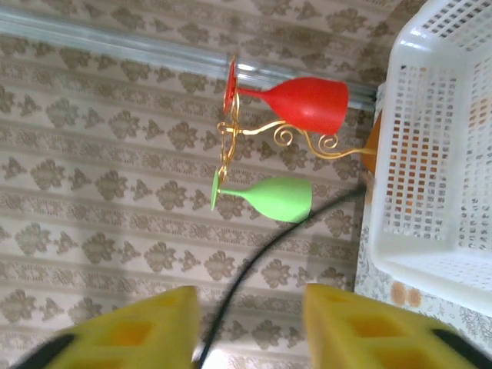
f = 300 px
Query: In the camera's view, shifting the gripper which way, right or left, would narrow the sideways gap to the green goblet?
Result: right
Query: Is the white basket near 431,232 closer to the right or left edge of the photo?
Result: right
